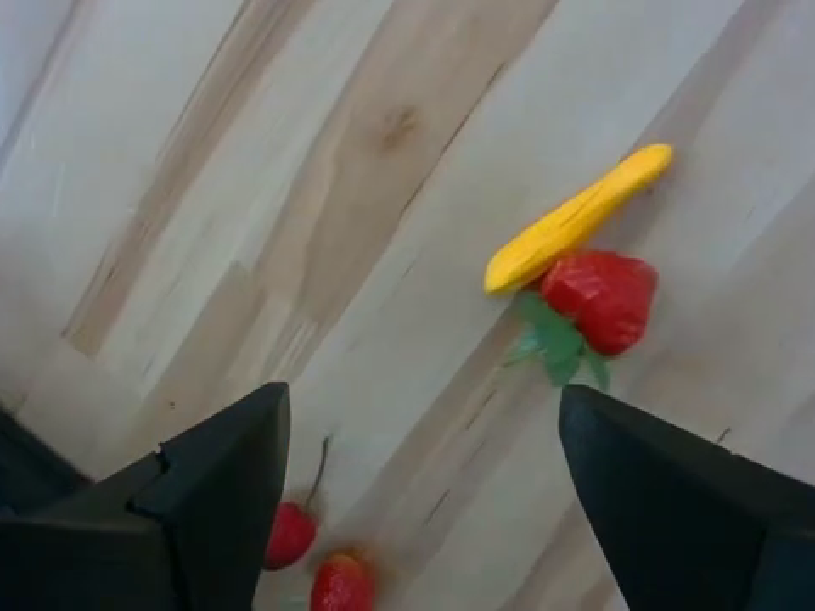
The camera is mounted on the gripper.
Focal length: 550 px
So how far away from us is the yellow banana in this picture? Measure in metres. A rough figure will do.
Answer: Approximately 0.17 m
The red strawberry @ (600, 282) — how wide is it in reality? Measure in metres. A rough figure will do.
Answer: Approximately 0.03 m
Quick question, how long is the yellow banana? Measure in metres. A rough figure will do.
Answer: Approximately 0.07 m
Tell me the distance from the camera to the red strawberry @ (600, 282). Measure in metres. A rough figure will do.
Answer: Approximately 0.16 m
